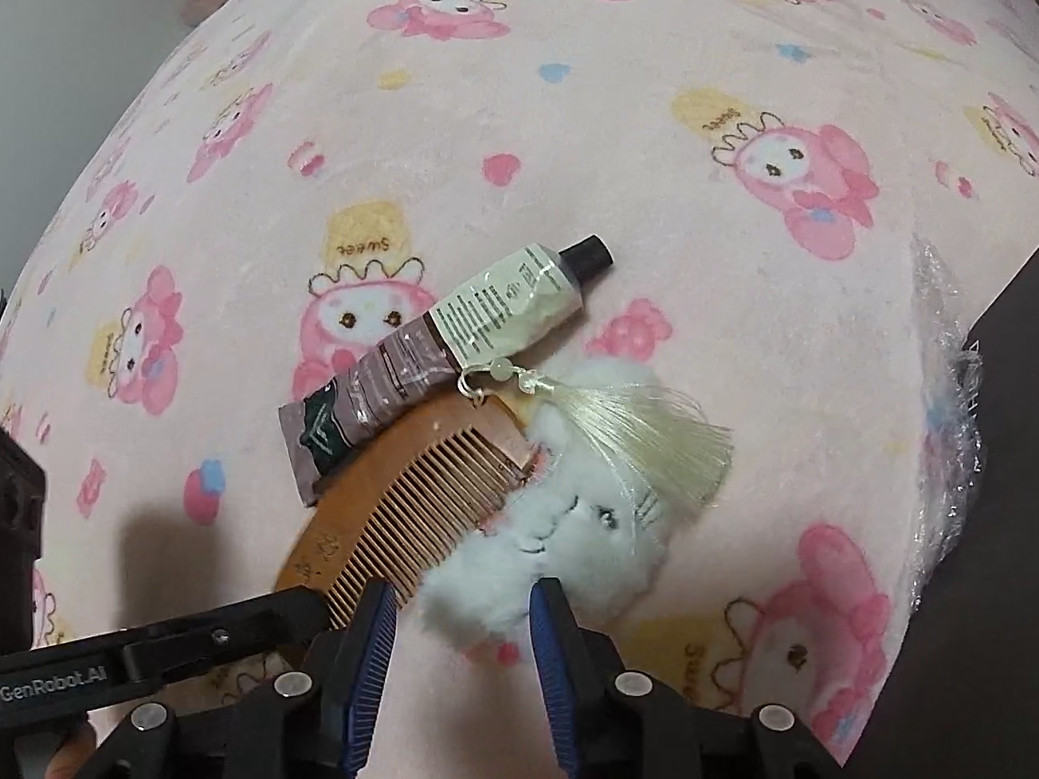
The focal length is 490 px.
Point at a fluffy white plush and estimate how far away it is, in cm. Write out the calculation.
Position in the image: (589, 524)
Edges: (494, 519), (624, 608)
Span in the image = sqrt((624 - 494)**2 + (608 - 519)**2) = 158 px
Actual span ~ 4.8 cm
Depth = focal length * actual span / span in the image = 490 * 4.8 / 158 = 14.9 cm
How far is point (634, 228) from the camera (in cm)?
16.2
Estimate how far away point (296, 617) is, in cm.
15.5
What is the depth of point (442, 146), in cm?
19.3
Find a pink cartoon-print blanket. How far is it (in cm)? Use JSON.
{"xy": [762, 107], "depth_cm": 15.0}
